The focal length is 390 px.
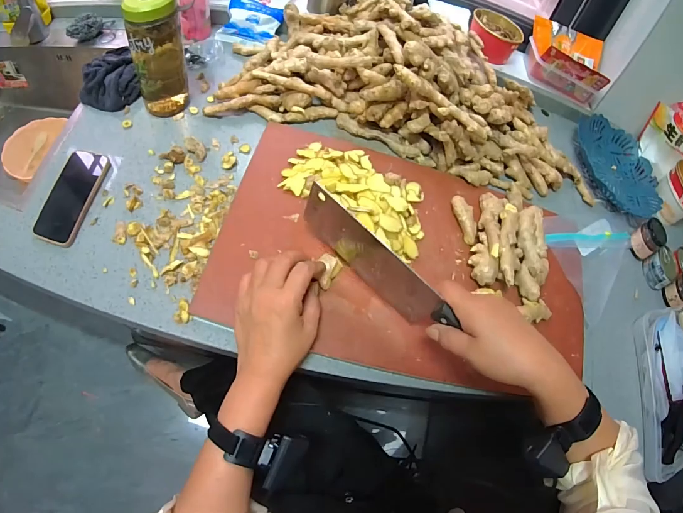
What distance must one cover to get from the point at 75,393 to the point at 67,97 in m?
0.934

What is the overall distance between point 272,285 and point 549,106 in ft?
2.329

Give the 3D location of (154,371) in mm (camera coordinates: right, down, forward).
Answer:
(-451, 292, 840)

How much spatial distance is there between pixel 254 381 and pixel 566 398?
30.7 cm

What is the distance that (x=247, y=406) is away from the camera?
357 millimetres

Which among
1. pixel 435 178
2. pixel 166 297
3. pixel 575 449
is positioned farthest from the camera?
pixel 435 178

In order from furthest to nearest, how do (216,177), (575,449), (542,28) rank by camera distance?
(542,28) → (216,177) → (575,449)

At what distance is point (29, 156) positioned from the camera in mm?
629

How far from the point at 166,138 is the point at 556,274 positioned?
2.031 feet

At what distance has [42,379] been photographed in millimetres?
990

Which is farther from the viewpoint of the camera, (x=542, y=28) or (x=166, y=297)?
(x=542, y=28)

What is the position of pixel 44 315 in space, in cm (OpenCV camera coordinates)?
(-103.2, 23.6, 104.9)

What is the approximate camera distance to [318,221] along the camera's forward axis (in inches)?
16.83

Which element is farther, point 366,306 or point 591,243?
point 591,243

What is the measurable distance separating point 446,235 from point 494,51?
44.0 cm

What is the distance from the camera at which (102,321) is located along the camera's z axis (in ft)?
3.547

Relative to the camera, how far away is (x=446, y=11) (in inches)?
26.26

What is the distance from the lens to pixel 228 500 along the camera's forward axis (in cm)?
31.1

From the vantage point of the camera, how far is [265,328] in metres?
0.374

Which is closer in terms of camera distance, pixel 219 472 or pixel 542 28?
pixel 219 472

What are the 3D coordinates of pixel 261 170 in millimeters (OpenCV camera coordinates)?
(-107, -114, 498)

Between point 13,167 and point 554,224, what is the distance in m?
1.093

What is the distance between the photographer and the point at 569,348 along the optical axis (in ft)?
1.553
